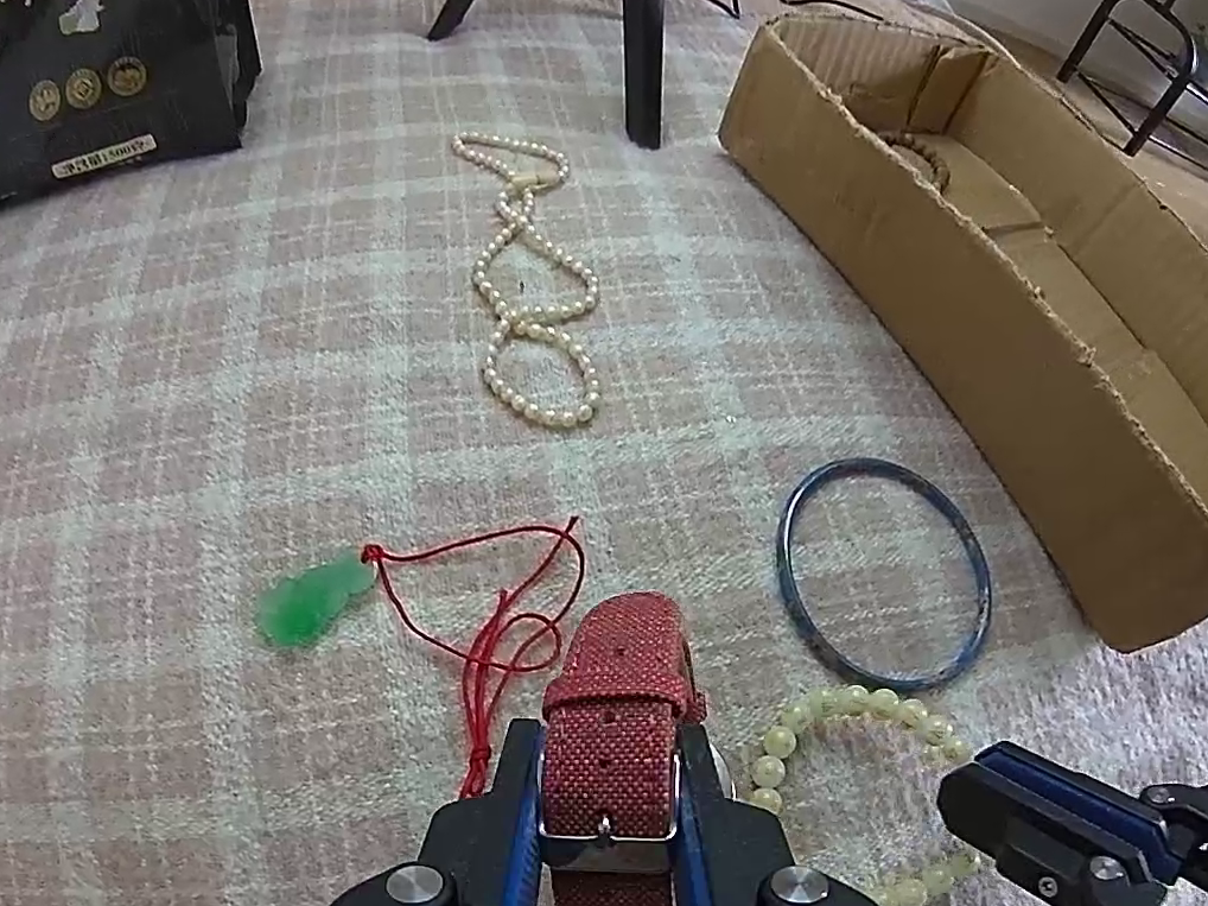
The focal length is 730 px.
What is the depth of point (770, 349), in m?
0.222
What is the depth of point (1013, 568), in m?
0.205
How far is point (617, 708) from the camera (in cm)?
10.6
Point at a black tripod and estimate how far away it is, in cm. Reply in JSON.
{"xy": [641, 58], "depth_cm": 25.0}
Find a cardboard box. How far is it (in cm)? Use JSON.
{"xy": [1088, 375], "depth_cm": 16.0}
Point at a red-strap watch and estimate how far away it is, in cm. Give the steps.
Position in the image: (621, 697)
Endpoints: (543, 775), (677, 778)
Size in pixels = √((677 - 543)² + (778 - 775)²) = 134 px
Physical size ≈ 1.9 cm
Depth = focal length · physical size / size in pixels = 730 · 1.9 / 134 = 10.4 cm
